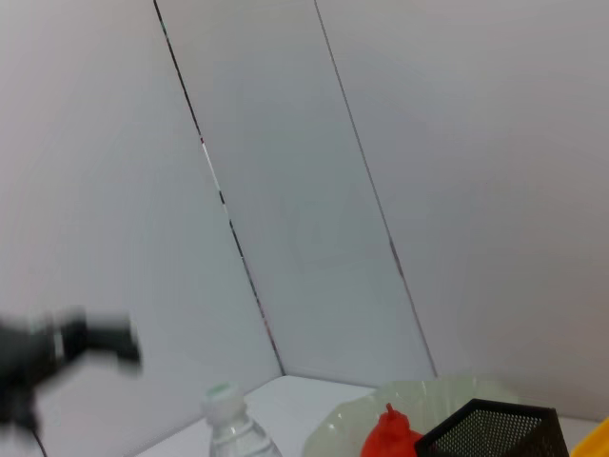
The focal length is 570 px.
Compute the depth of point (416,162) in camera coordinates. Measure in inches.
25.5 inches.
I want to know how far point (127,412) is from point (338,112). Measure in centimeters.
57.7 centimeters.
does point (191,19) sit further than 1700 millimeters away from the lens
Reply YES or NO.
NO.
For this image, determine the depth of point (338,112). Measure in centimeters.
72.6 centimeters.
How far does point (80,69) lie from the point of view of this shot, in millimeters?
940 millimeters.
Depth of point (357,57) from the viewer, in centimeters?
67.0 centimeters.
